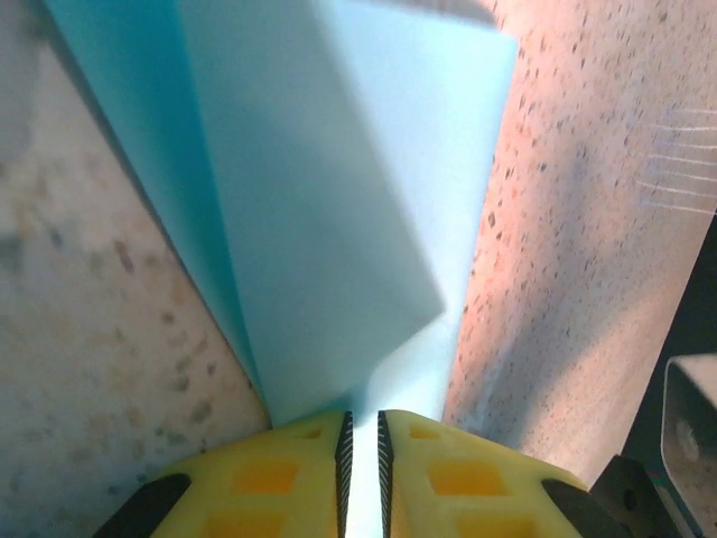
> I'd like the distance from the camera to the point at (335, 387).
Around 8.7 centimeters.
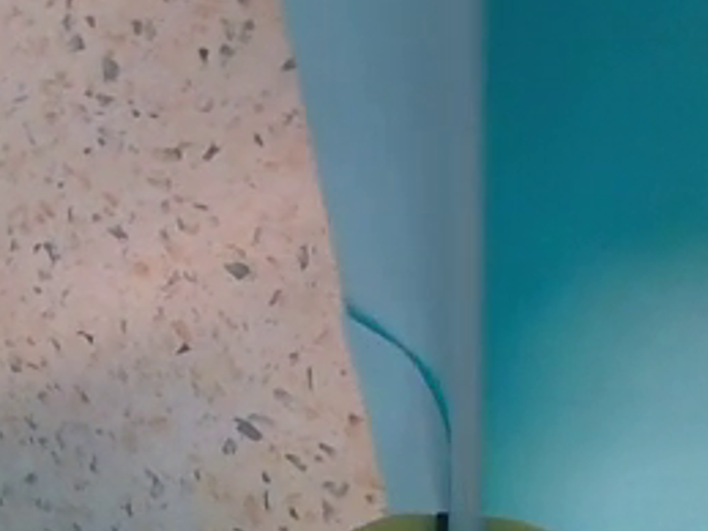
> I'd like the distance from the camera to the point at (312, 296).
Around 15.3 centimeters.
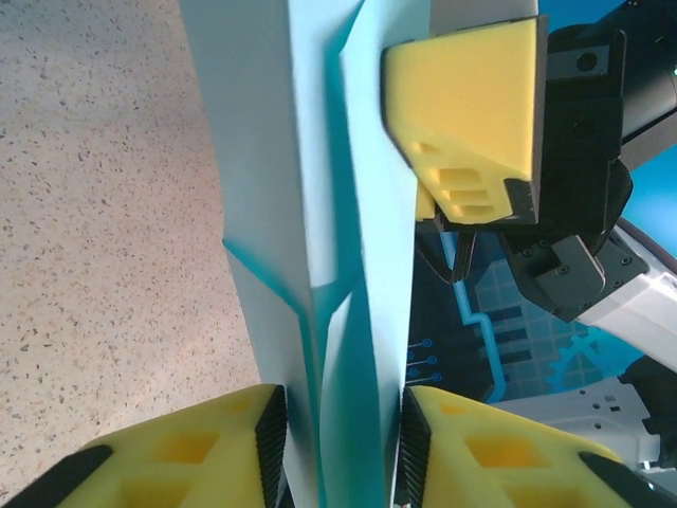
> I'd like the distance from the camera to the point at (535, 70).
Around 8.6 centimeters.
